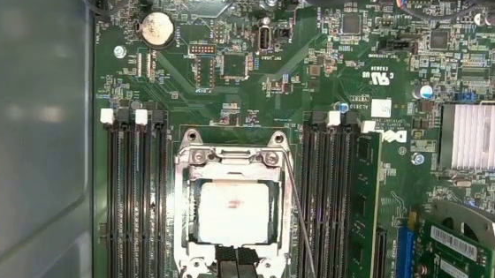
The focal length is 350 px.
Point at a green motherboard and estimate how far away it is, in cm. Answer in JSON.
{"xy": [235, 78], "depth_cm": 22.6}
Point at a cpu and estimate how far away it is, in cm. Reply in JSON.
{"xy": [235, 212], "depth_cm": 22.3}
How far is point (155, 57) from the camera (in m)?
0.22
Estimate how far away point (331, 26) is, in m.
0.23
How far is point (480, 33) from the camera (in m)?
0.23
